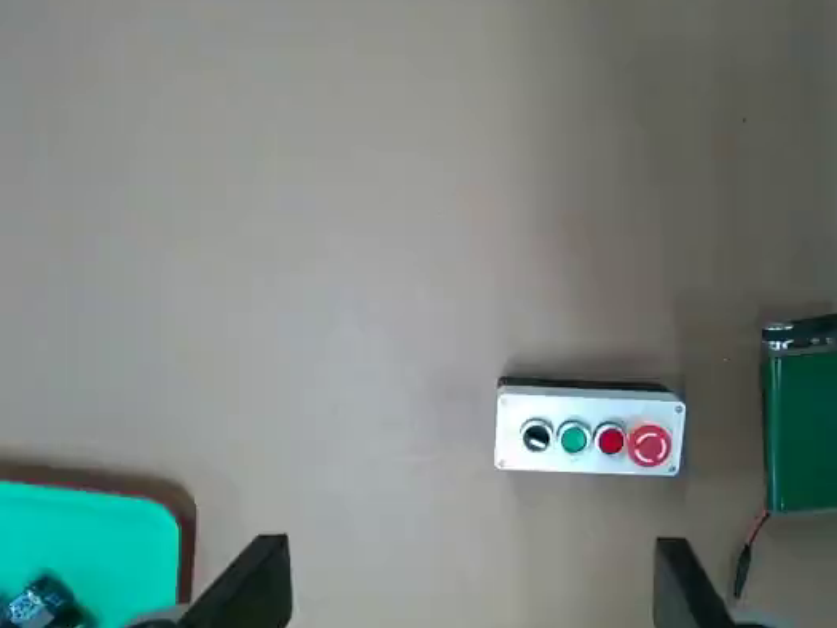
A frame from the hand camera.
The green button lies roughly 40 cm from the fingertips.
